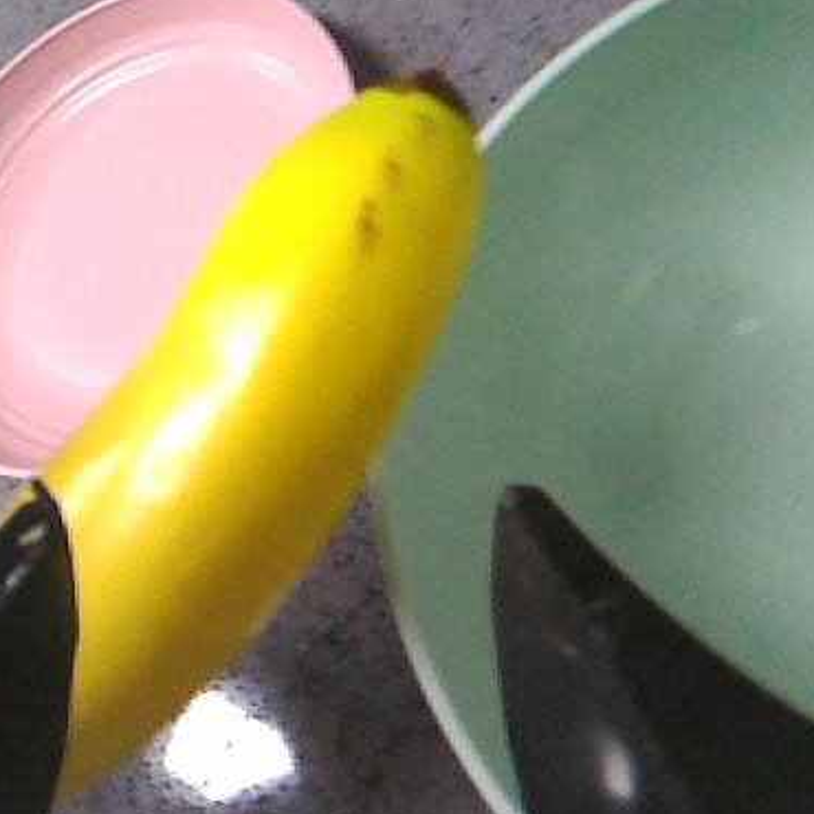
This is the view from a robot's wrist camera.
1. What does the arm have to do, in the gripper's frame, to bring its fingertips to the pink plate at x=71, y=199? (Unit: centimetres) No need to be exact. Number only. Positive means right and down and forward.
[-7, 5, 31]
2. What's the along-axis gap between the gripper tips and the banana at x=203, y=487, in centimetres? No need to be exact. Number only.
4
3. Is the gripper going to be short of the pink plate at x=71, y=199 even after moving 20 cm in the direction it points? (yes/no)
yes
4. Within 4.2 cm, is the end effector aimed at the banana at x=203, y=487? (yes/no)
yes
